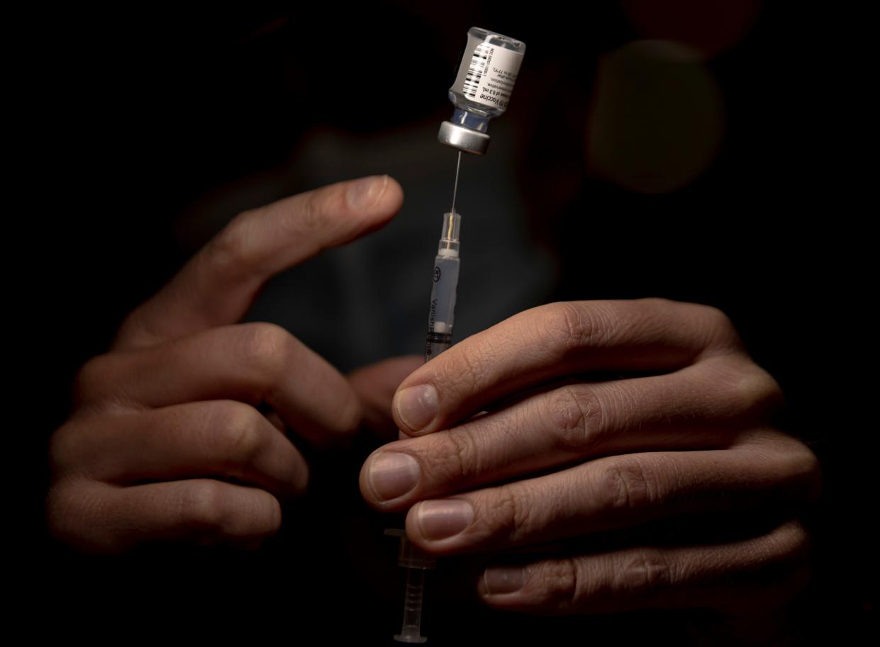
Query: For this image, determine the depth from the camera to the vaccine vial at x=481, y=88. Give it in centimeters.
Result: Around 23.3 centimeters.
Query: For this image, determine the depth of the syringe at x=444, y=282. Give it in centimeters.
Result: Around 25.0 centimeters.
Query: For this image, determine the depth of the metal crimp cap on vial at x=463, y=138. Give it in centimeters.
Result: Around 23.9 centimeters.
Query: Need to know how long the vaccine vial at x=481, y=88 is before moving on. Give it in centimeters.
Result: Maybe 3.2 centimeters.
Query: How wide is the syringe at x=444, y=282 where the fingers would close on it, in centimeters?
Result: Approximately 0.6 centimeters.
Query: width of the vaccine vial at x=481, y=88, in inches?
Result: Close to 0.6 inches.
